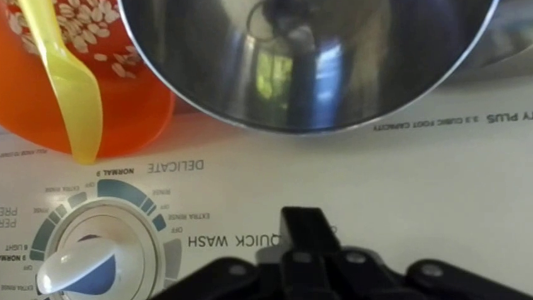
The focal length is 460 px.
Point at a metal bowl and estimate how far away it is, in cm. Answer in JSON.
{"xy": [300, 46], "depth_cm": 18.1}
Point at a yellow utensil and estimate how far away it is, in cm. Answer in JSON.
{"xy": [74, 80], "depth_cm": 21.0}
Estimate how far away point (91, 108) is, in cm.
22.4
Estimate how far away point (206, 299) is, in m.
0.107
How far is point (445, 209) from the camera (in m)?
0.198
